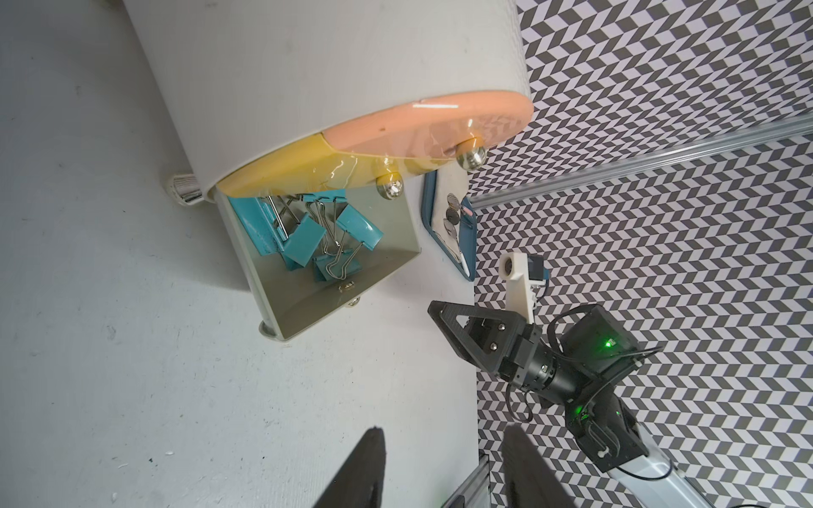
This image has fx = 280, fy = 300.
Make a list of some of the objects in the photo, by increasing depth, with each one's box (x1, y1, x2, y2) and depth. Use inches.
1. teal binder clip: [228, 197, 282, 256]; 9.5 in
2. teal binder clip: [283, 215, 326, 267]; 11.1 in
3. teal binder clip: [314, 249, 362, 281]; 12.1 in
4. teal binder clip: [298, 189, 346, 203]; 12.8 in
5. blue tray: [421, 171, 477, 282]; 32.7 in

